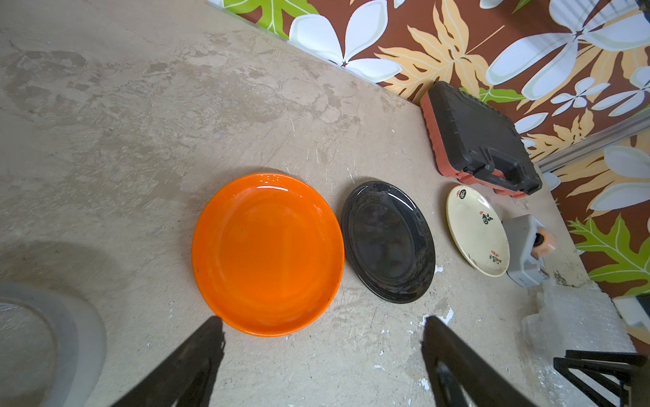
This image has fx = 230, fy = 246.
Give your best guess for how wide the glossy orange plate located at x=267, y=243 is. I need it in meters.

About 0.148 meters.

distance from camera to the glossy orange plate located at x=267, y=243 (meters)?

0.234 meters, roughly.

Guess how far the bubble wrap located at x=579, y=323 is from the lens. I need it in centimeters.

Looks like 45.0 centimeters.

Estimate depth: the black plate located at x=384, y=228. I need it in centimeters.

The depth is 30.4 centimeters.

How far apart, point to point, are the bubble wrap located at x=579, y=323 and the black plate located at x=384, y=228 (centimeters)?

They're about 49.0 centimeters apart.

